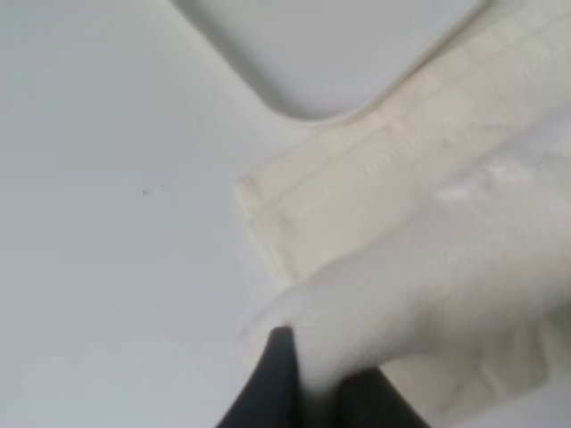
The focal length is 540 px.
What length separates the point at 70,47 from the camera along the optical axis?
11.38 inches

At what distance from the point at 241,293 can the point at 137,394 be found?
0.06 metres

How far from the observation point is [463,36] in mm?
224

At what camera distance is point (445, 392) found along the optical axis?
0.19 meters

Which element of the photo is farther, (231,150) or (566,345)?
(231,150)

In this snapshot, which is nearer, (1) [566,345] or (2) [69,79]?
(1) [566,345]

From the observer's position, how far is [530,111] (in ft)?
0.68

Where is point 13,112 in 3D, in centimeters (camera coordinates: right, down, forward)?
(-14.3, -5.2, 28.9)

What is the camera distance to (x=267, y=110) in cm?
24.2

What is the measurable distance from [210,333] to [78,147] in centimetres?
11.8

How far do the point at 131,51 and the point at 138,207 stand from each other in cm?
8.4

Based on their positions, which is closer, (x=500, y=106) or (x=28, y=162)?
(x=500, y=106)

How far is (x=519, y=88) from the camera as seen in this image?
212 mm

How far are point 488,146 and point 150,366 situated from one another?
16.1 cm

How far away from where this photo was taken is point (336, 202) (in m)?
0.22

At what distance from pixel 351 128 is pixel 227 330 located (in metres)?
0.10

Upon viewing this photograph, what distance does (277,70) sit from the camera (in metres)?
0.24

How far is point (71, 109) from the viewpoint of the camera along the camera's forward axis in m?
0.28

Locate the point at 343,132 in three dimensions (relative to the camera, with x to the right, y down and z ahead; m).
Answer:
(0.025, -0.033, 0.228)

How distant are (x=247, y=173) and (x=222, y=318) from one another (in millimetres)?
63

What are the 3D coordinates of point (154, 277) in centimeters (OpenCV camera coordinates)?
(-5.6, 2.9, 23.7)
